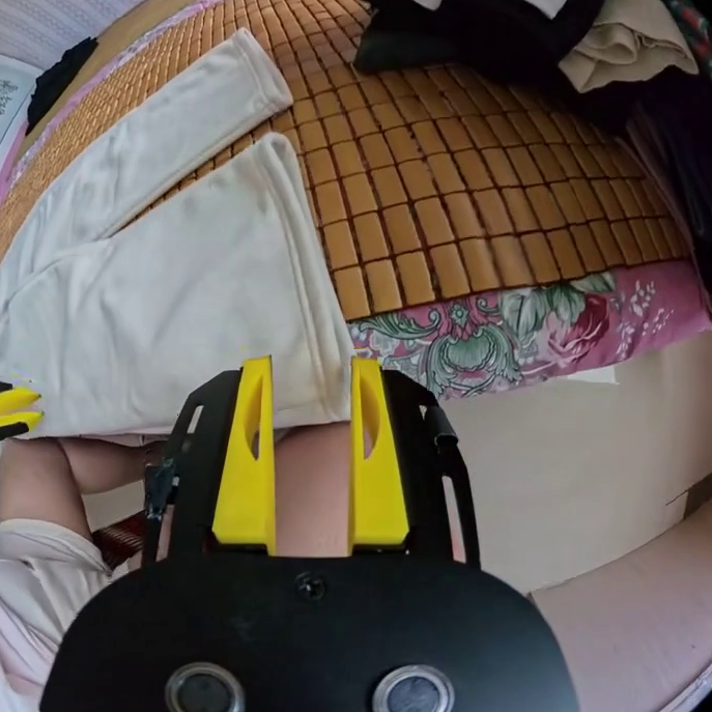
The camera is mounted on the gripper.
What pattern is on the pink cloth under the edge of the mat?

It has a floral print with roses, green leaves and scrolls.

How far is pixel (93,266) from me, looking through this camera? [m]

About 0.247 meters.

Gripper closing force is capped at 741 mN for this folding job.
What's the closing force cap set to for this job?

741 mN

Pixel (394,111) is how far from the camera? [m]

About 0.210 meters.

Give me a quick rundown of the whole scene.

A gripper with yellow fingers is reaching toward a white garment laid on a bed-like surface with a brown tiled mat. Dark and beige clothes are piled at the far side, and a person's bare legs are visible near the bottom. A second yellow-and-black gripper tip pokes in at the left edge.

If I'm looking through this camera, how far away is the floral bed skirt located at (518,318)? [m]

About 0.194 meters.

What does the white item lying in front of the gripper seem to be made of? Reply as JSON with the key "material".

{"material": "fabric"}

Quick one: pixel (80,564) or pixel (564,450), which is farther out from the camera?

Pixel (564,450).

